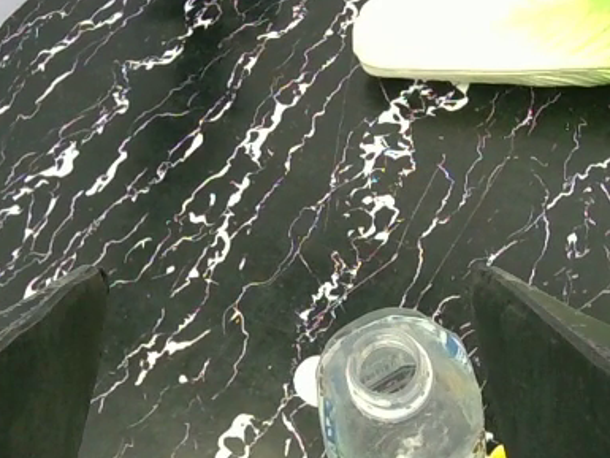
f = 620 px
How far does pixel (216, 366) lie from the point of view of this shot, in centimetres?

44.1 cm

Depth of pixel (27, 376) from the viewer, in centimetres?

10.5 cm

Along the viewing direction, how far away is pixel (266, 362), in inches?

17.1 in

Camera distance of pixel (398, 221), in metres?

0.466 m

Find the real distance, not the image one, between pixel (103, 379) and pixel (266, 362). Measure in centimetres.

12.4 cm

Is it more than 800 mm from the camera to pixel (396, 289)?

no

